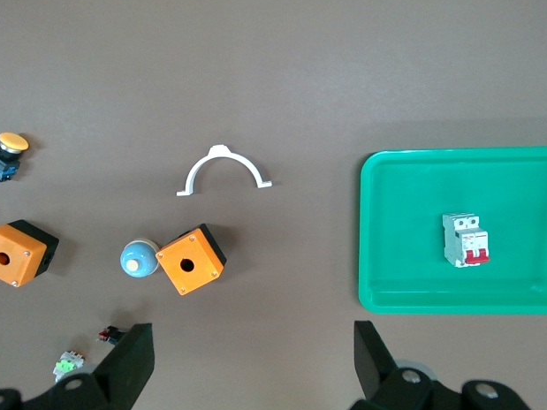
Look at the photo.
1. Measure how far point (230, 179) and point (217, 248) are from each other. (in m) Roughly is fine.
They're about 0.11 m apart.
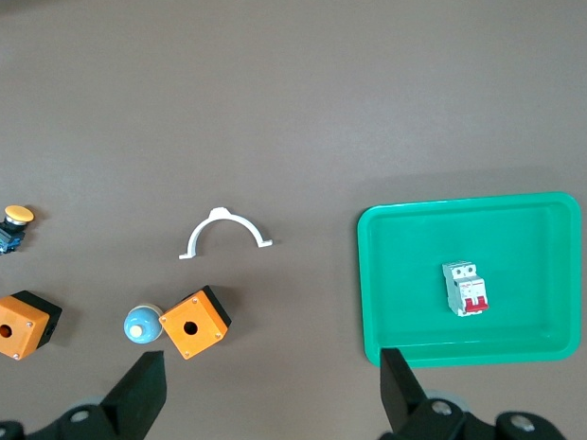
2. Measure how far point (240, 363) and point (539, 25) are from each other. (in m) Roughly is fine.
They're about 0.71 m apart.
